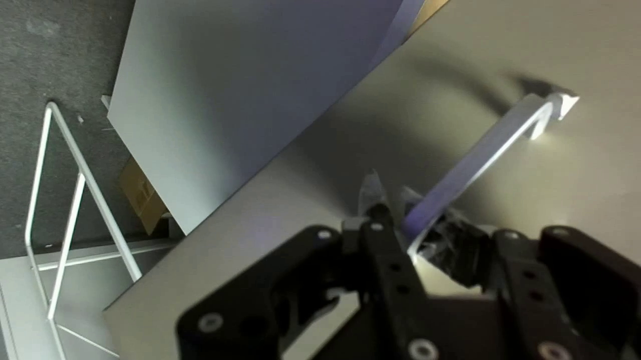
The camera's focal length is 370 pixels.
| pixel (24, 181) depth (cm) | 108 |
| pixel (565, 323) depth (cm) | 8 |
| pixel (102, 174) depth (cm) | 121 |
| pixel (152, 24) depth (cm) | 81 |
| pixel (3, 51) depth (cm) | 87 |
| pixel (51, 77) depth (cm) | 96 |
